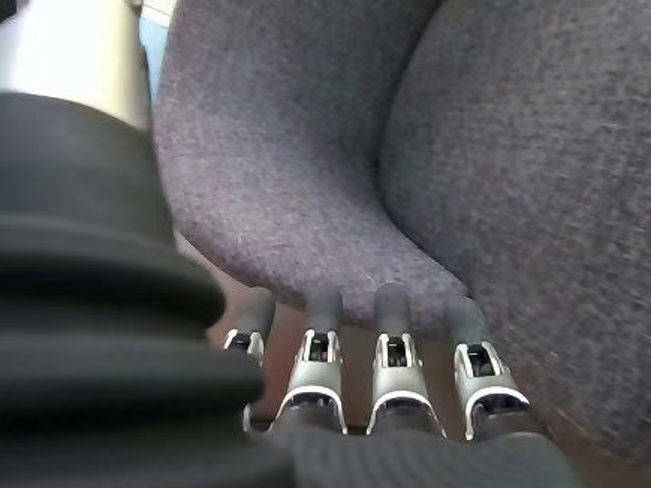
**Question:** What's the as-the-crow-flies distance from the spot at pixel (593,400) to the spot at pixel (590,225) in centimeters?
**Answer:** 13.2 centimetres

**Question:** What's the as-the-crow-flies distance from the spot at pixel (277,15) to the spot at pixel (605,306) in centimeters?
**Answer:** 60.6 centimetres

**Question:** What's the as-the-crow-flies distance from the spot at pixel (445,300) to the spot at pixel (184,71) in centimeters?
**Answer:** 52.8 centimetres

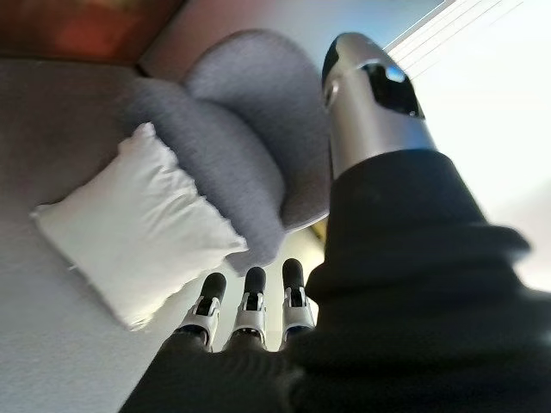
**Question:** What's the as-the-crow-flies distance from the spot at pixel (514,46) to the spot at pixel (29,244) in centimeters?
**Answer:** 187.3 centimetres

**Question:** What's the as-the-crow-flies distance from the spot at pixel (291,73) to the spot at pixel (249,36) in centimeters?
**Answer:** 25.8 centimetres

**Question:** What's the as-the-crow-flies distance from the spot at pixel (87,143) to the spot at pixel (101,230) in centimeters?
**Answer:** 44.7 centimetres

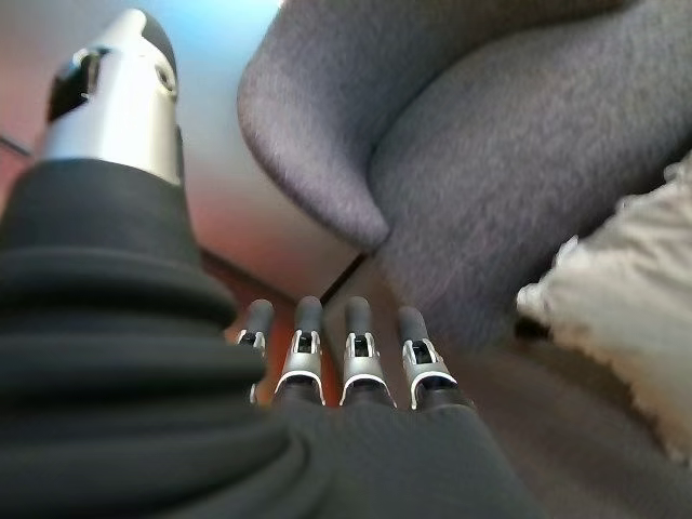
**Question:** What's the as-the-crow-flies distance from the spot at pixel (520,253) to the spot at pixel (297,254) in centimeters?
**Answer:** 86.3 centimetres

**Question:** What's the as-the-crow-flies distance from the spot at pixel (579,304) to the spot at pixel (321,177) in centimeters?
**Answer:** 41.2 centimetres

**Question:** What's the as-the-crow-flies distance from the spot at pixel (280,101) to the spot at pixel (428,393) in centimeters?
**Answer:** 74.4 centimetres

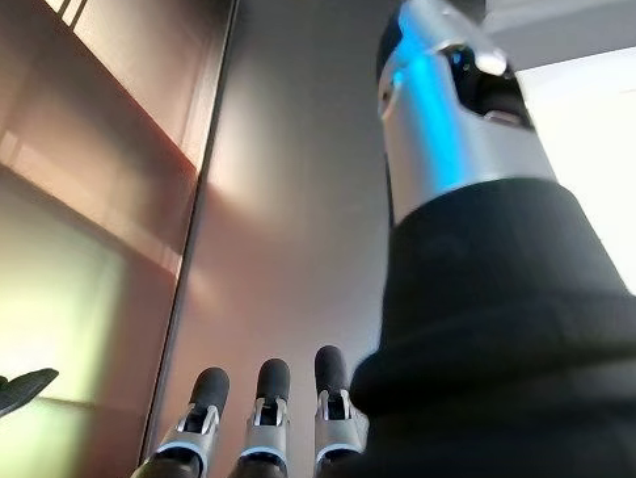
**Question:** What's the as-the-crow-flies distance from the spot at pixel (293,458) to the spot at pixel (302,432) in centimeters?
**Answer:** 6.0 centimetres

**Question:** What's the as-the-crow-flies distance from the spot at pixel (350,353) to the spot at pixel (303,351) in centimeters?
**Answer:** 12.6 centimetres

